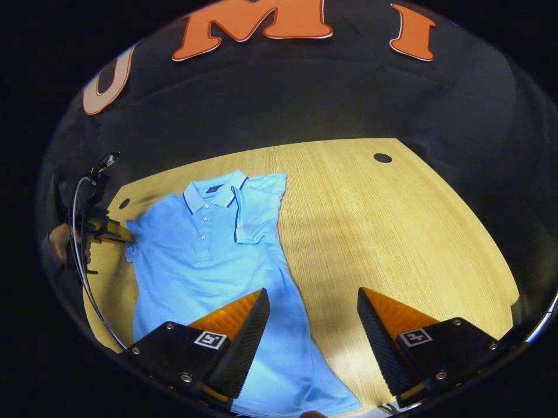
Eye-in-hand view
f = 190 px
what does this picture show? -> it's a wide-angle view from a gripper of a blue polo shirt being handled on a wooden table.
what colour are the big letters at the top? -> they're orange.
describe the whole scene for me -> a light blue polo shirt lies on a pale wooden table, with one sleeve folded in over its front. two black and orange gripper fingers reach in from the bottom, and another gripper is at the left by the other sleeve. behind the table is a black covering with large orange letters on it.
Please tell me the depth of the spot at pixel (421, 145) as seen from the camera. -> 48.5 cm
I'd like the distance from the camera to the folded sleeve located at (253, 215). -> 32.6 cm
